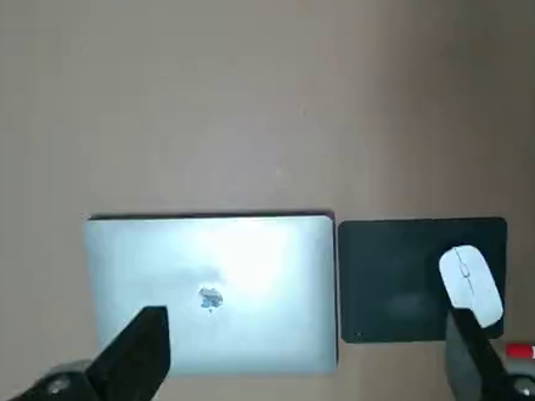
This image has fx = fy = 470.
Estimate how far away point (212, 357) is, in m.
0.60
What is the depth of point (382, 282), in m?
0.59
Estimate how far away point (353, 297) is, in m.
0.59
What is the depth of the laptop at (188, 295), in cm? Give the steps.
Physical size ≈ 30.4 cm
Edges: (93, 297), (334, 294)
Size in pixels = sqrt((334 - 93)^2 + (297 - 294)^2) = 241 px
Distance = focal length * physical size / size in pixels = 470 * 30.4 / 241 = 59.3 cm
